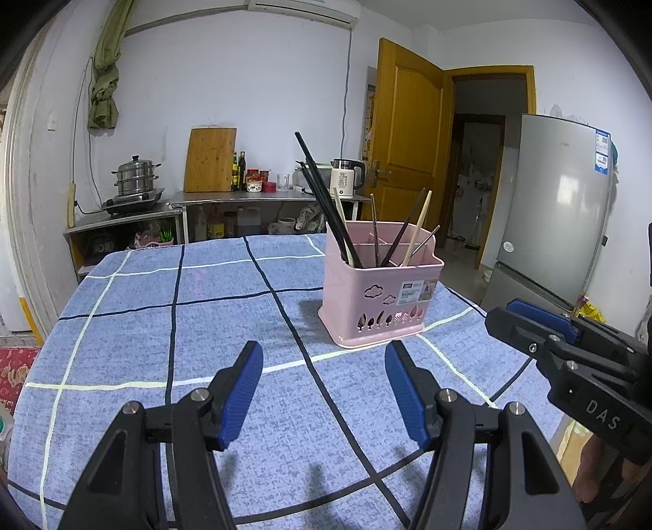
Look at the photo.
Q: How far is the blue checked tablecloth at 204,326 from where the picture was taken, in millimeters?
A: 314mm.
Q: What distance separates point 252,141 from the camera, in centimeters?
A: 146.4cm.
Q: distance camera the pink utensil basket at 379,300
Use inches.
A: 11.7in.
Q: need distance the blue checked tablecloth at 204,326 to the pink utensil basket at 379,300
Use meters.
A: 0.235m.
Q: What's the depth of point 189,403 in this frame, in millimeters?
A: 67mm.
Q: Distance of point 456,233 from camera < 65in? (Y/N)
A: N.
